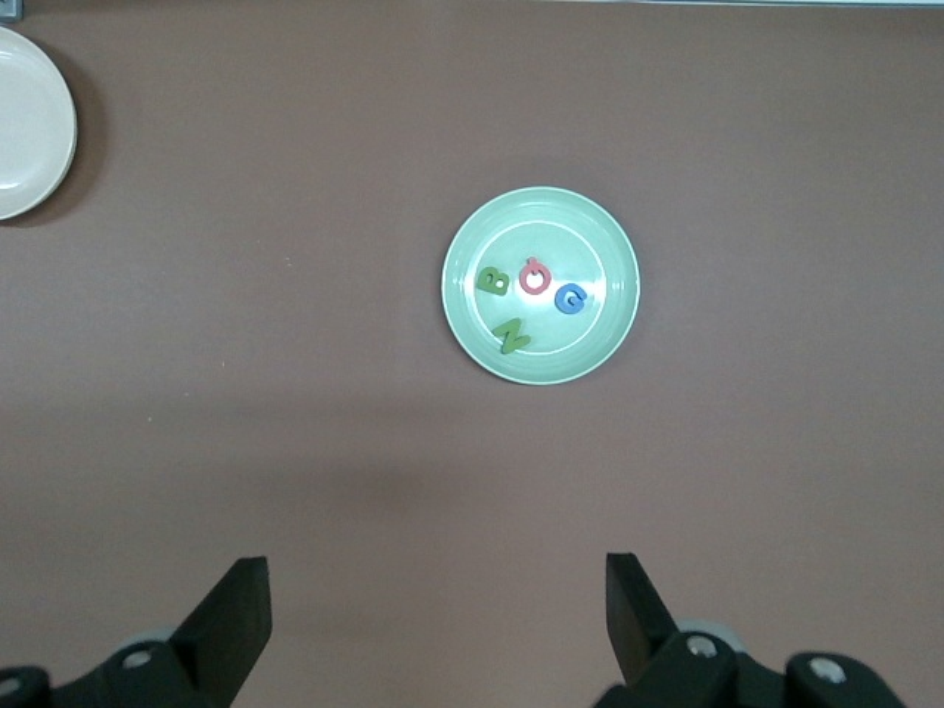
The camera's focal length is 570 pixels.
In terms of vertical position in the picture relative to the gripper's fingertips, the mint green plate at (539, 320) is further up.
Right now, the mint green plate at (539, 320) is 447 millimeters from the gripper tips.
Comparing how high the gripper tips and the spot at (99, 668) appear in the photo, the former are higher.
